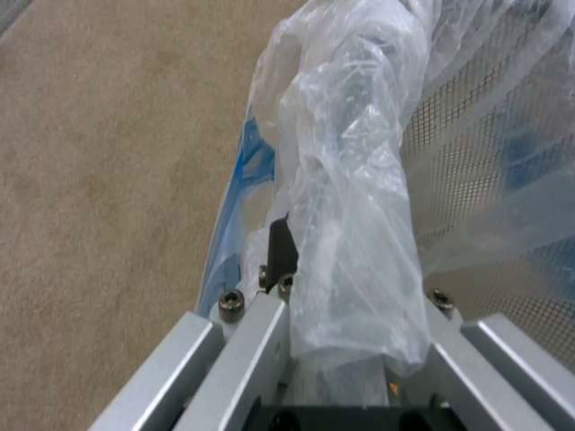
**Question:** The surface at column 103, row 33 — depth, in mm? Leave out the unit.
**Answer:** 558

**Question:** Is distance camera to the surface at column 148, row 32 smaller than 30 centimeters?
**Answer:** No.

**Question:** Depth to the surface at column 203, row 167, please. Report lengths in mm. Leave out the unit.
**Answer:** 497

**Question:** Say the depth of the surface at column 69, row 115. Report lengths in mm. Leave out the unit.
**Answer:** 493

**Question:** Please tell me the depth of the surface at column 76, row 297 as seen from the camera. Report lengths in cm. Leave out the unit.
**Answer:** 40.8

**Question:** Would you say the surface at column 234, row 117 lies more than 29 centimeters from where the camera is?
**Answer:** Yes.

